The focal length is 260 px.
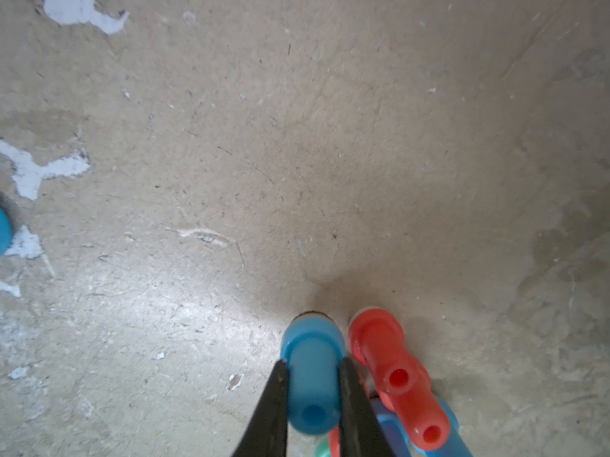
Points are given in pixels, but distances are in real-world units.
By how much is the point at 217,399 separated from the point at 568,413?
203mm

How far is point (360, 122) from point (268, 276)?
0.264 ft

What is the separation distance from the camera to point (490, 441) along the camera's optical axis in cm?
14.9

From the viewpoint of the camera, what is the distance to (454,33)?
0.378ft

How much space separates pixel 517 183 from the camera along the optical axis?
0.418 ft

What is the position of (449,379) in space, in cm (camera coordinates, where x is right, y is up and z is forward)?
(8.0, -7.8, 14.1)

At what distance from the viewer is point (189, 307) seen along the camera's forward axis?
0.12 meters

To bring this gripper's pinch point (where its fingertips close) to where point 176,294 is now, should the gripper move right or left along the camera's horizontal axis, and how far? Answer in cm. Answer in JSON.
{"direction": "left", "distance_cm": 6.4}

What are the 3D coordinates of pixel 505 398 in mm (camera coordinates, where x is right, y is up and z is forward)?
(115, -91, 145)

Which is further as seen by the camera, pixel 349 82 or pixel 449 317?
pixel 449 317

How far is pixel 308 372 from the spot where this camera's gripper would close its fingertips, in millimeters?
15

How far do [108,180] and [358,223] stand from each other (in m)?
0.11

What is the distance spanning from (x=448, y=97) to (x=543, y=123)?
0.05 meters

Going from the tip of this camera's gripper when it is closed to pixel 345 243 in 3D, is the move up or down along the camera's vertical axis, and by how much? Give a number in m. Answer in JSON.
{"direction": "up", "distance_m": 0.043}

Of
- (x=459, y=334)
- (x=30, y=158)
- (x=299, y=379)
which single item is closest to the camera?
(x=299, y=379)

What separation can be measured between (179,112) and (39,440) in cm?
16.5

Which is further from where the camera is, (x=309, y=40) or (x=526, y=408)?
(x=526, y=408)

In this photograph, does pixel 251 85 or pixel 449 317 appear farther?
pixel 449 317

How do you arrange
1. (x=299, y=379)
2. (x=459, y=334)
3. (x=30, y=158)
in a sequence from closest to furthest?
(x=299, y=379)
(x=30, y=158)
(x=459, y=334)

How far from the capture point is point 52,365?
0.410 ft

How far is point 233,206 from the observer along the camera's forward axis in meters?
0.12

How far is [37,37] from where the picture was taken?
10.5 centimetres

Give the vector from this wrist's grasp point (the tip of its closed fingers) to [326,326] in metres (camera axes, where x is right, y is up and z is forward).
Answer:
(0.006, 0.015, 0.006)

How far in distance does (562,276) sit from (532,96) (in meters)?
0.09

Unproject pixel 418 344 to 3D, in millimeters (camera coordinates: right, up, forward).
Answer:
(60, -58, 136)

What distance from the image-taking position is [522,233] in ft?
0.43

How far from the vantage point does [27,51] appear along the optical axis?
106 millimetres
